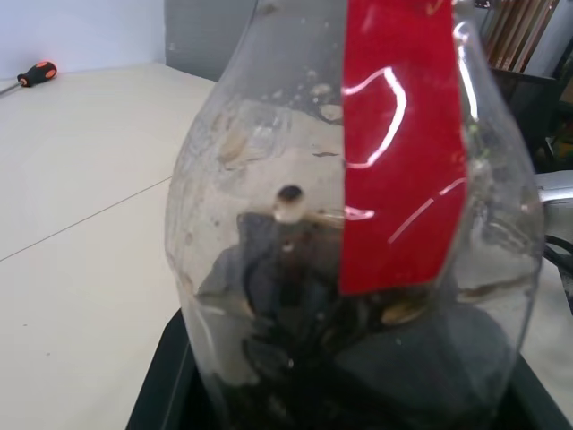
Of the surface at (60, 76) and the surface at (295, 232), the one nearer the lens is the surface at (295, 232).
Of the surface at (207, 387) and the surface at (13, 102), the one nearer the lens is the surface at (207, 387).
Of the surface at (16, 259) and the surface at (192, 386), the one nearer the lens is the surface at (192, 386).
The camera's distance to the surface at (352, 276) comes out to 7.8 centimetres.
